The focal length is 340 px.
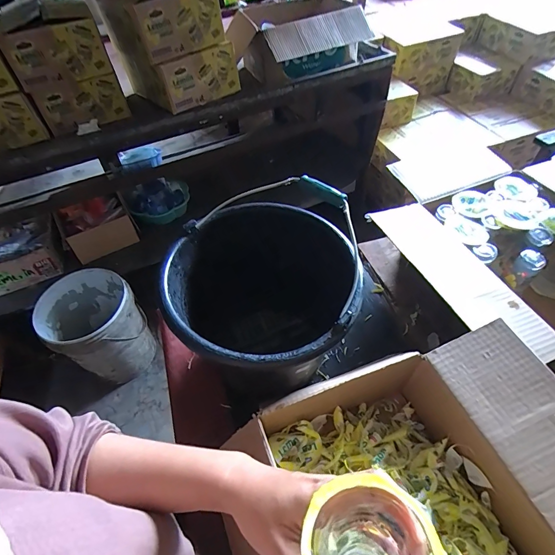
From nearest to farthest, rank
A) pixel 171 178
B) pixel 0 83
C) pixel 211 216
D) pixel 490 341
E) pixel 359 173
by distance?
1. pixel 490 341
2. pixel 211 216
3. pixel 0 83
4. pixel 171 178
5. pixel 359 173

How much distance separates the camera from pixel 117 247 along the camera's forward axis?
4.395ft

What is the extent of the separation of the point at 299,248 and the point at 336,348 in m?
0.209

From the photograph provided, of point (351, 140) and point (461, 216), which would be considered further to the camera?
point (351, 140)

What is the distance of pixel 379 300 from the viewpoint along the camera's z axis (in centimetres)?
69.0

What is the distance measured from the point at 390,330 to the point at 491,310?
181 millimetres

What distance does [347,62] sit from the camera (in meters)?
1.218

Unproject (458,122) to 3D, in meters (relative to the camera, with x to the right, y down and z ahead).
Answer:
(0.862, -0.740, 1.684)

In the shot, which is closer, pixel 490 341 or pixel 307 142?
pixel 490 341

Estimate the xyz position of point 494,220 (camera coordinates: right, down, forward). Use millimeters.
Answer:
(398, -104, 647)

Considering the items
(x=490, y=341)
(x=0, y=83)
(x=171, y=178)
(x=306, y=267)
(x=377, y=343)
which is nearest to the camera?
(x=490, y=341)

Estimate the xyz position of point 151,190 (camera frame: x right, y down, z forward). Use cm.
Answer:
(-50.2, -34.5, 135.9)

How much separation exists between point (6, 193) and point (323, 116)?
174.3 centimetres

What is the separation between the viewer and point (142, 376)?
4.289 ft

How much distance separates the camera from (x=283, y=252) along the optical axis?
2.281ft

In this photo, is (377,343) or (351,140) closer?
(377,343)

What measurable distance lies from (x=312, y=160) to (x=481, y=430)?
1324 mm

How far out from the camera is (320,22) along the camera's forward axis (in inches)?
43.86

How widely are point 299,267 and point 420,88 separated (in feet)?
5.528

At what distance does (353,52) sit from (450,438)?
1.232m

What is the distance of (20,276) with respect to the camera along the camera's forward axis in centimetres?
118.9

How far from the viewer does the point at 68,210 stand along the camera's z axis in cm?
127.2

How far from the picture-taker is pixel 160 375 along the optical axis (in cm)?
135.7
